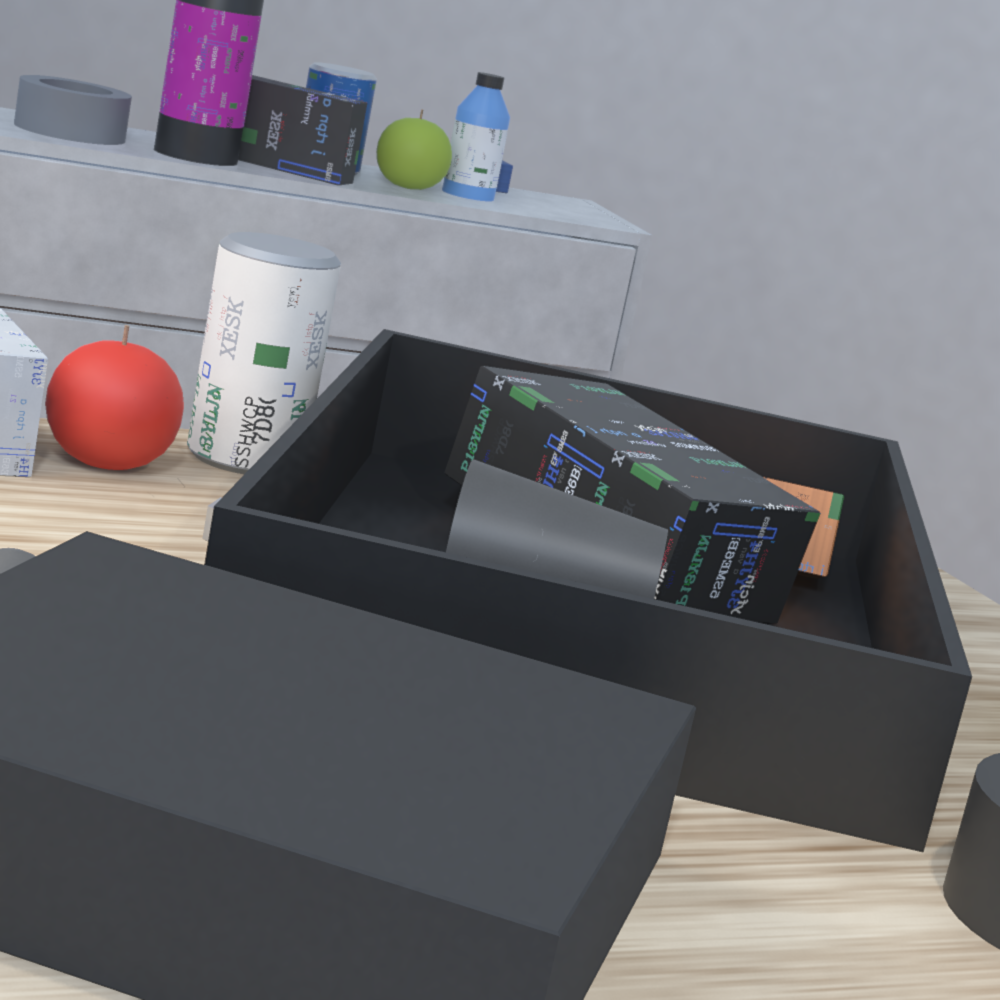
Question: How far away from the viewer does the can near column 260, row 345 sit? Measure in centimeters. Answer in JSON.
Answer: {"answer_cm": 110.5}

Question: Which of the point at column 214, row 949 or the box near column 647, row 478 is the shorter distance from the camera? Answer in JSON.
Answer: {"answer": "point at column 214, row 949"}

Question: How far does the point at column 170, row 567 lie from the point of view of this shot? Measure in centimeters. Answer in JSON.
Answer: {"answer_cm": 77.9}

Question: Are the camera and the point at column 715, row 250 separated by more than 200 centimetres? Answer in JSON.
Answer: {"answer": true}

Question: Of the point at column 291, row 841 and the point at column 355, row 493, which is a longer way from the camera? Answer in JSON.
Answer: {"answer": "point at column 355, row 493"}

